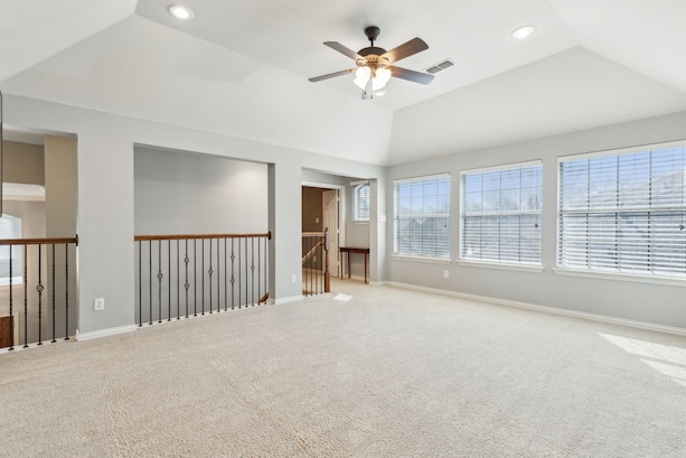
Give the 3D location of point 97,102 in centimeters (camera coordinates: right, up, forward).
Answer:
(-252, 130, 336)

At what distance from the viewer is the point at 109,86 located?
10.7 feet

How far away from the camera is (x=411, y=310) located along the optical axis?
462 centimetres

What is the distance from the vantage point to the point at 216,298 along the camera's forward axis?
599 cm

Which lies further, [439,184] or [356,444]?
[439,184]

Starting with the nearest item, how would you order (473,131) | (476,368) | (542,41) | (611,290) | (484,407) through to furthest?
(484,407) → (476,368) → (542,41) → (611,290) → (473,131)

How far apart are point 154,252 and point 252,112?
2.96 meters

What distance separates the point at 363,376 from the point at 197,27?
3.41m

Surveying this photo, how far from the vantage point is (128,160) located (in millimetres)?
3618

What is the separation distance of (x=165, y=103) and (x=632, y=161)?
5525mm

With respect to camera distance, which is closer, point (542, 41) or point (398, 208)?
point (542, 41)

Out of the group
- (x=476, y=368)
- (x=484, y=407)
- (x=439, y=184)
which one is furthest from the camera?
(x=439, y=184)

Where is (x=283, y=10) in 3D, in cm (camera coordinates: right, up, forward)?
(-50, 183, 276)

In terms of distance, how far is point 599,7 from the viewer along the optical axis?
2.41m

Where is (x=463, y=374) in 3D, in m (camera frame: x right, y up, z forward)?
(0.97, -1.17, 2.64)

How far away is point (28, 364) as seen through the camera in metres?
2.72

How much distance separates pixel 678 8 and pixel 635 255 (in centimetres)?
291

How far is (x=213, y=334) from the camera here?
356 cm

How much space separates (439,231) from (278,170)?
306 centimetres

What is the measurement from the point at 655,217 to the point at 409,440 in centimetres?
404

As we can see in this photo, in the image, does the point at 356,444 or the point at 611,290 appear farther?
the point at 611,290

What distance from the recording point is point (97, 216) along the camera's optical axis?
344 cm

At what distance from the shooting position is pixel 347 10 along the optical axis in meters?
2.75
